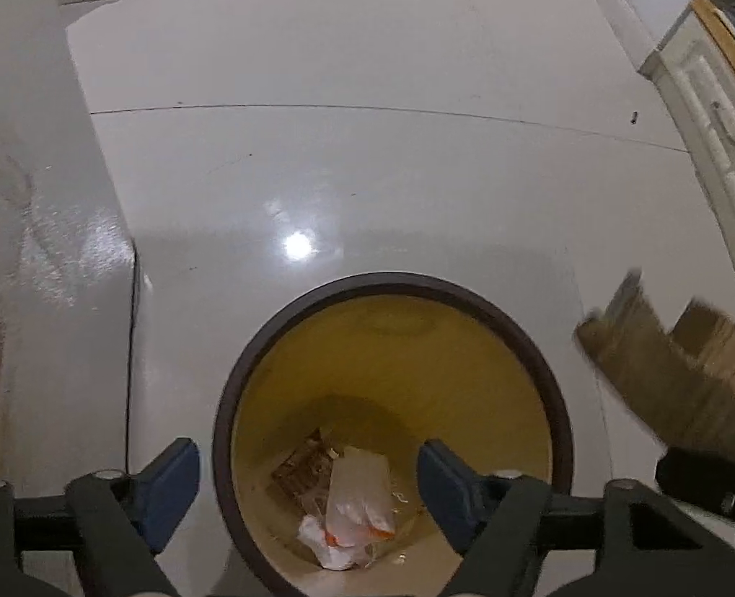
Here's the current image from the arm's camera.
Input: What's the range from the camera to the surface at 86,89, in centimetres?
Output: ~70.2 cm
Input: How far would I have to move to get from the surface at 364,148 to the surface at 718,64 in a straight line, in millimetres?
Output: ~721 mm
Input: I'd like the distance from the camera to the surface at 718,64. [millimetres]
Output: ~797 mm
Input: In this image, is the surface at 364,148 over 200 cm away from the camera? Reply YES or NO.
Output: NO
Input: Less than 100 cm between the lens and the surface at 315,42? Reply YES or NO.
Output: YES
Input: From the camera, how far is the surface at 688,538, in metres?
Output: ~0.075 m
